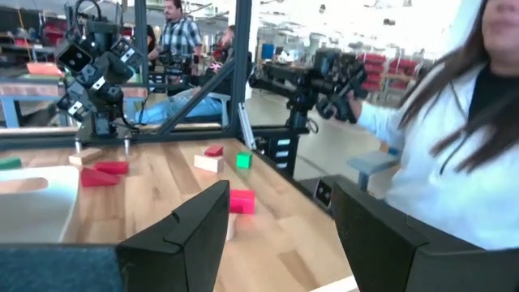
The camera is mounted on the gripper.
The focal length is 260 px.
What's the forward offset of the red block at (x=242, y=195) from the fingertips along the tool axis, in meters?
Approx. 0.295 m.
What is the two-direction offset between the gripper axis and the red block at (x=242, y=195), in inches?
It's 1.7 in to the left and 6.8 in down in the gripper's frame.
